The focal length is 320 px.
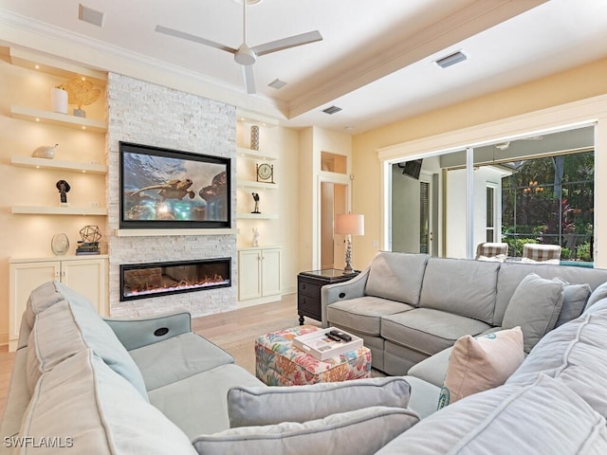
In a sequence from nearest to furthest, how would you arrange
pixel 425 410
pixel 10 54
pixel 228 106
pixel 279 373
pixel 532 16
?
pixel 425 410 → pixel 279 373 → pixel 532 16 → pixel 10 54 → pixel 228 106

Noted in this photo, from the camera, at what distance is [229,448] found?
621 mm

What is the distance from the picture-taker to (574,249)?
12.4ft

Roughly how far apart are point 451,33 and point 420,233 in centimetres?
323

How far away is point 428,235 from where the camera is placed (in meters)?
5.51

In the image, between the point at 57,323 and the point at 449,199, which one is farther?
the point at 449,199

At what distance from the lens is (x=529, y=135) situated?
4047 mm

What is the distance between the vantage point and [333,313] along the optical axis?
3.18 m

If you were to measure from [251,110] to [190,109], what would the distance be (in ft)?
3.34

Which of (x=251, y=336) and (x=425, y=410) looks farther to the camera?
(x=251, y=336)

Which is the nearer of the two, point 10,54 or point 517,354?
point 517,354

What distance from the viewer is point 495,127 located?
427 cm

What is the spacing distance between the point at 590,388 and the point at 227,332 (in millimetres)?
3674

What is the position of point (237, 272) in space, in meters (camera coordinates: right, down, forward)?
(-1.05, 0.72, 5.03)

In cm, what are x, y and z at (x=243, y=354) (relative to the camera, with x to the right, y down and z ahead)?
(-61, 128, 318)

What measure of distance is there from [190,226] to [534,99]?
4.86m

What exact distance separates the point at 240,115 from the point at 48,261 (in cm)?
327

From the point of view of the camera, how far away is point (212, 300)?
4715 millimetres

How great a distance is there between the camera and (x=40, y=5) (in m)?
3.05

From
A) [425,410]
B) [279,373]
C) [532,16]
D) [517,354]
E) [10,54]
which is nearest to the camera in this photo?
[517,354]

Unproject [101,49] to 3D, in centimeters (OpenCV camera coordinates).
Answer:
(-238, -210, 371)

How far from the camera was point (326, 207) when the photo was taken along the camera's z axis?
767cm

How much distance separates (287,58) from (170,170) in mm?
2156
